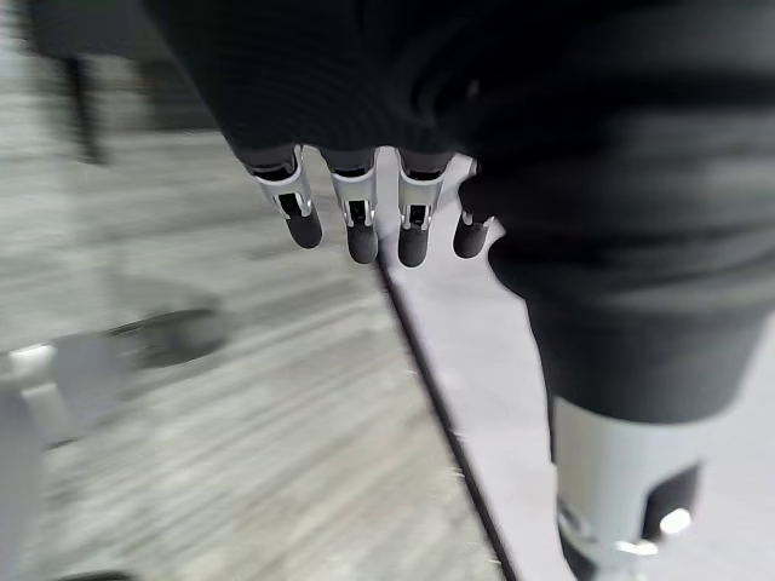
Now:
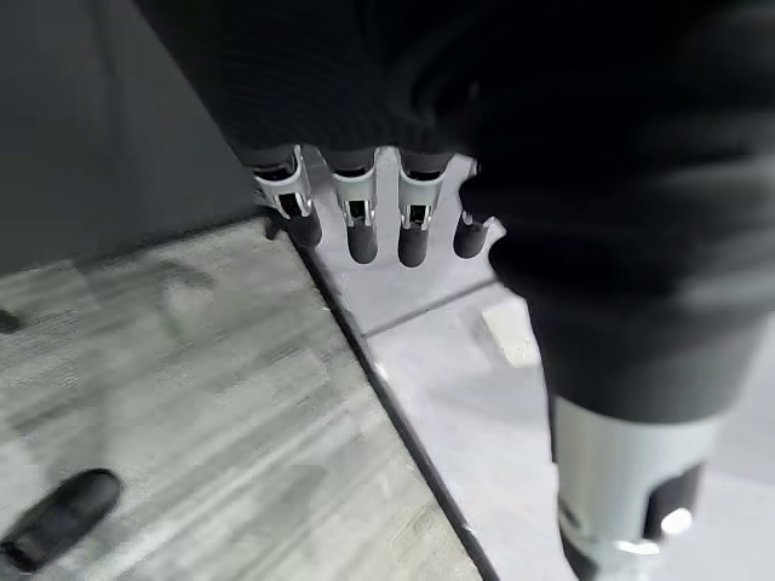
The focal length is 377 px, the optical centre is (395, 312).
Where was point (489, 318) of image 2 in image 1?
hidden
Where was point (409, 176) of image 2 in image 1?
on the gripper
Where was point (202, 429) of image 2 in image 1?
[231, 284]
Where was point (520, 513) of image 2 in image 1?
[509, 410]
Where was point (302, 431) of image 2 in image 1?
[317, 312]
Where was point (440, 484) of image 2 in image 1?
[435, 394]
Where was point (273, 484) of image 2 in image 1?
[286, 350]
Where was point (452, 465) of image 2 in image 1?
[450, 370]
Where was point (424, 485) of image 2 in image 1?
[421, 393]
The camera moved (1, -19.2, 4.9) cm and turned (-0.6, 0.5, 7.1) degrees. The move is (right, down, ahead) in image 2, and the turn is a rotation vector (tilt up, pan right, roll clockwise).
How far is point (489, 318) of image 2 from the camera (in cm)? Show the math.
Match in image 1: hidden, so can't triangulate
Estimated depth: about 51.1 cm
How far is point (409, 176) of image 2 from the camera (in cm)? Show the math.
Match in image 1: it moves with the camera, so can't triangulate
Estimated depth: about 14.1 cm
